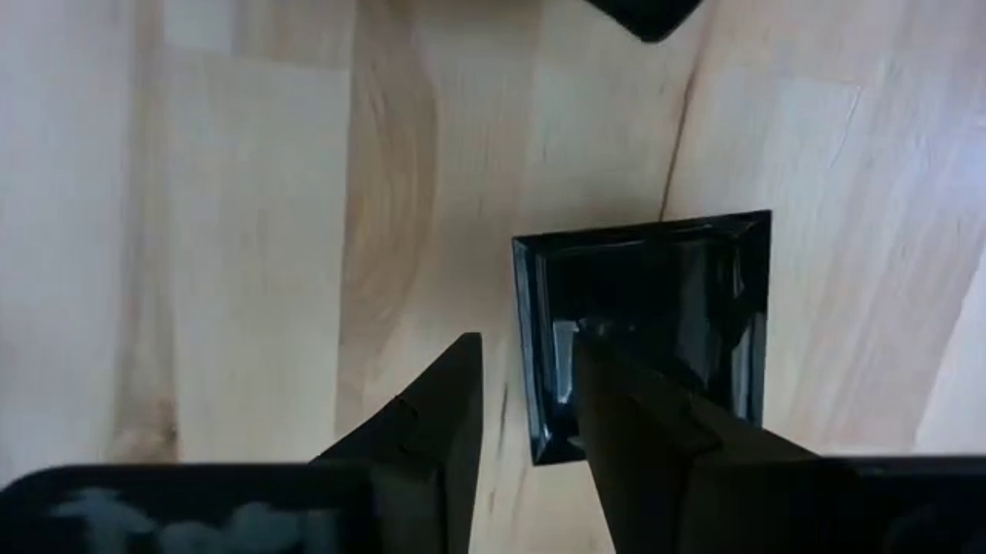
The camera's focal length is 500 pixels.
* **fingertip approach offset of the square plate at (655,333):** 1.1 in.
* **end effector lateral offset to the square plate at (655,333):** Right by 1.4 in.
